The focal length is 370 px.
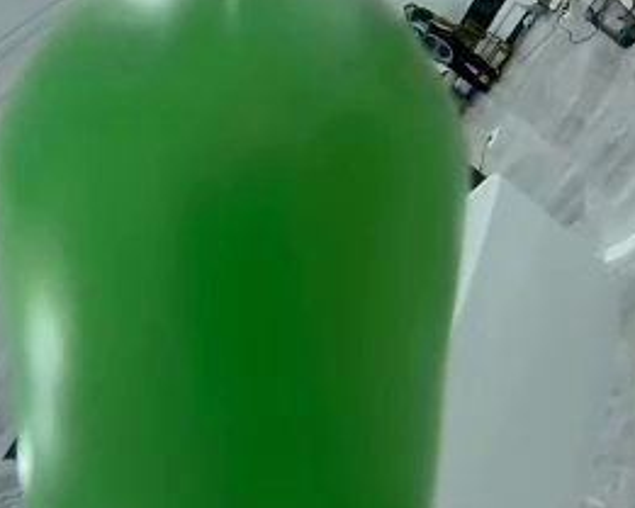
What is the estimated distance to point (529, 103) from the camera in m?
3.144

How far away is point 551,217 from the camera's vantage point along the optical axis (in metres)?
1.134

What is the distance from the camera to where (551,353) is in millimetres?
907

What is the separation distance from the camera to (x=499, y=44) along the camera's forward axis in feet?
15.879

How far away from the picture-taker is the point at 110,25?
0.088 m

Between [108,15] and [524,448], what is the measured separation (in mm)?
1012

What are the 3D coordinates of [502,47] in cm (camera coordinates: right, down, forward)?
(255.2, -282.6, 481.7)

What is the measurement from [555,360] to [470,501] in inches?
17.56

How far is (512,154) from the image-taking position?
9.539 feet

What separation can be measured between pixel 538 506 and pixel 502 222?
28.89 inches

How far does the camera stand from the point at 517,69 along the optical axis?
4.076 meters

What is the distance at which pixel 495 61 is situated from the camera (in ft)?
16.192

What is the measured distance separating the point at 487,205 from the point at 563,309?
359mm

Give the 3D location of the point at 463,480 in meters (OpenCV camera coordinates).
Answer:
(0.332, 0.455, 0.686)

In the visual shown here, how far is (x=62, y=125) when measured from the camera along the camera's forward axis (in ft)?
0.256

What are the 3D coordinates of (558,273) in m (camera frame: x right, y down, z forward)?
(0.704, 0.031, 1.039)
